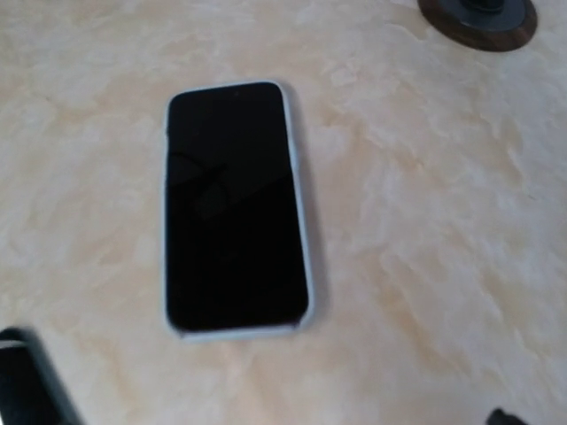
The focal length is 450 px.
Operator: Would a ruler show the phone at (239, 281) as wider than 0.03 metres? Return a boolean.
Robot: True
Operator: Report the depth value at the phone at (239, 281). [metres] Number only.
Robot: 0.220
